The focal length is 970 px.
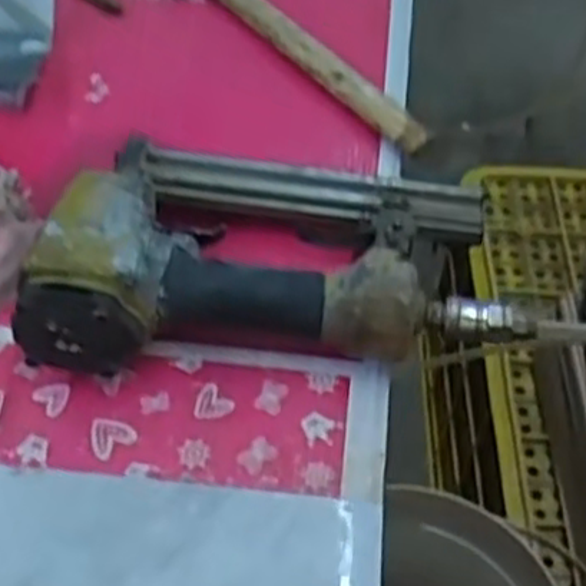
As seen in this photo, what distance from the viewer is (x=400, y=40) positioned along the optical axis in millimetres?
806

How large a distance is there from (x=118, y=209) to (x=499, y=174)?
76.8 centimetres

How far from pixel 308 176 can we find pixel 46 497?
23.6cm

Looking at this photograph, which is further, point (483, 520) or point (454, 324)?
point (483, 520)

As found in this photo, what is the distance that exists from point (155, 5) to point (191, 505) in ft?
1.37

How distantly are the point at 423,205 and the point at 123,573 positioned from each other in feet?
0.88

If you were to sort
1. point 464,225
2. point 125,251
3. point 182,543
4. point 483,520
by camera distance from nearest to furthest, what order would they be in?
point 182,543
point 125,251
point 464,225
point 483,520

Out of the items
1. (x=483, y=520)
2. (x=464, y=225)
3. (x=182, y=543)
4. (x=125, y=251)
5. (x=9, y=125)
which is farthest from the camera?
(x=483, y=520)

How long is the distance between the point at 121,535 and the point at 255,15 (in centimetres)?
41.1

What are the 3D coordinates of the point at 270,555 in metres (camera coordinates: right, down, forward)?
(-0.010, 0.116, 0.420)

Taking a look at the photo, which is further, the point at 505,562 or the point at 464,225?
the point at 505,562

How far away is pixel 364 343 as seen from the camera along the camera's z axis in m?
0.49

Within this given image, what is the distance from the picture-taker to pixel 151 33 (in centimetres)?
70.5

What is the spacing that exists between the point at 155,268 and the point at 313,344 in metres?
0.09

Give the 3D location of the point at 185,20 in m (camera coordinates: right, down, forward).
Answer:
(-0.077, -0.194, 0.706)

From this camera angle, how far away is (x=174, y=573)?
0.41m

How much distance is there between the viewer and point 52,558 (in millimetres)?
416

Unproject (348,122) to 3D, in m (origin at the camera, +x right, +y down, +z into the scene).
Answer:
(0.037, -0.110, 0.634)

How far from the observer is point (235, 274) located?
48.4cm

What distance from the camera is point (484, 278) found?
1.08 metres

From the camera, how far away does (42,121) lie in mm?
648

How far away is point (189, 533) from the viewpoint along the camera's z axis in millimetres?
423
